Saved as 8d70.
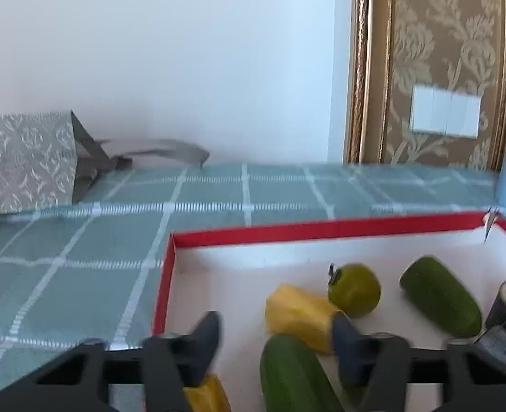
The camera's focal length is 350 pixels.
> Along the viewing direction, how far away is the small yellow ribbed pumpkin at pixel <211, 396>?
125 millimeters
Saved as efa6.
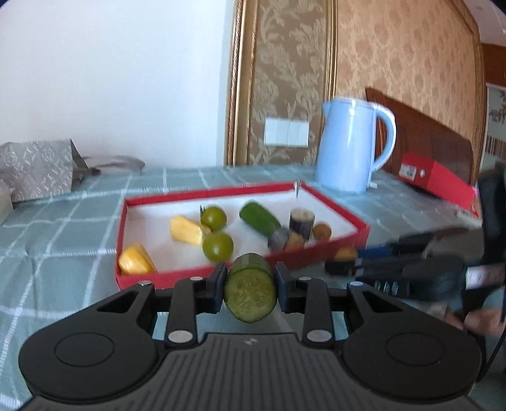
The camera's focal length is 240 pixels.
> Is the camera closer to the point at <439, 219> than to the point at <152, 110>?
yes
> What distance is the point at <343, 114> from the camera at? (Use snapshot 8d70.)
620 millimeters
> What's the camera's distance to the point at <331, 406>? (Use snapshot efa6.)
35 millimeters
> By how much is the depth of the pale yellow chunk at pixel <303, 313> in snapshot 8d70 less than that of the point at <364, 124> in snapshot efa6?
323 millimeters
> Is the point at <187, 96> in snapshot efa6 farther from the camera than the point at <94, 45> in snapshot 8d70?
yes
